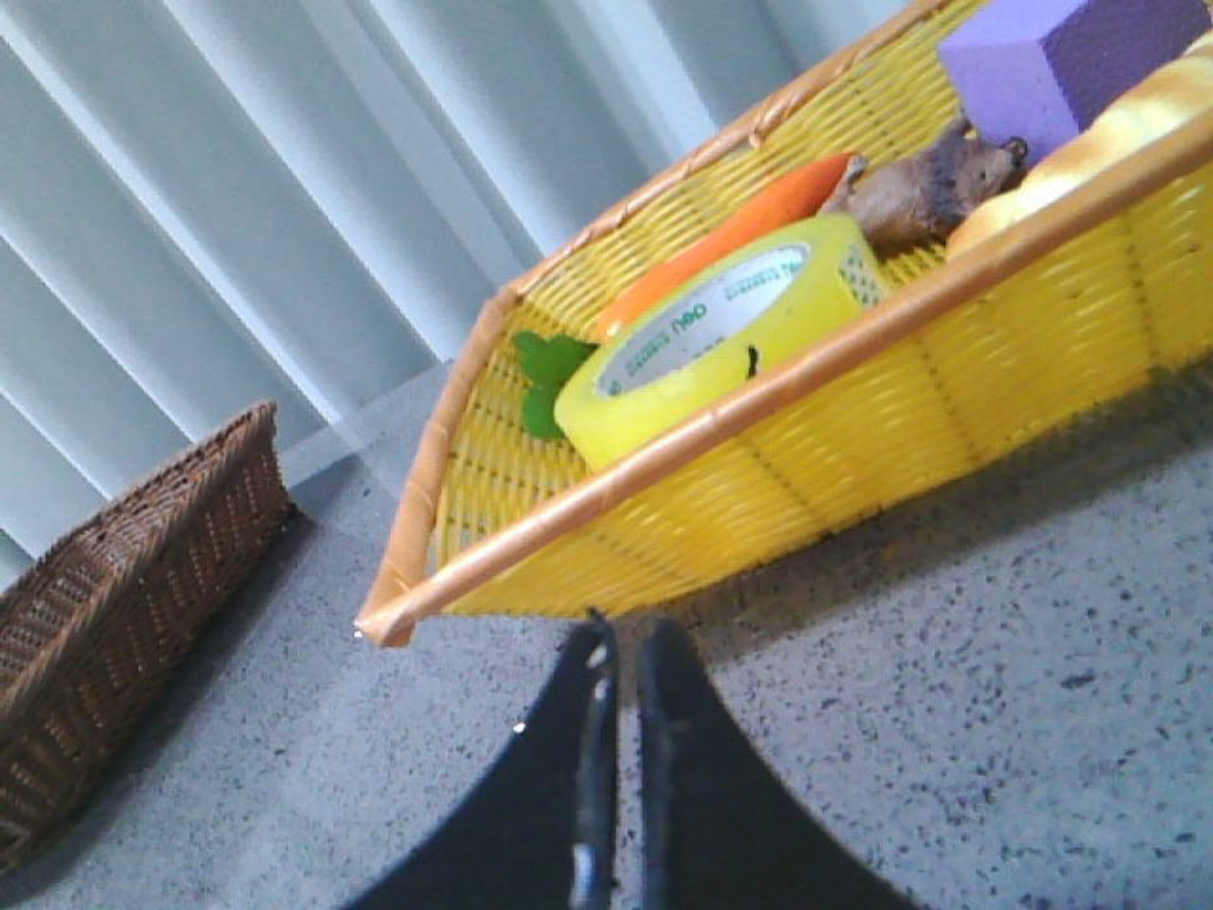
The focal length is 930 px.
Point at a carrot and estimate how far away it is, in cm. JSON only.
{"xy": [730, 228], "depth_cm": 41.4}
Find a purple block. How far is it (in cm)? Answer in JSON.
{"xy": [1062, 57], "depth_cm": 30.9}
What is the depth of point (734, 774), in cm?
7.7
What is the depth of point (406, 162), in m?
0.71
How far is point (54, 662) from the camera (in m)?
0.42
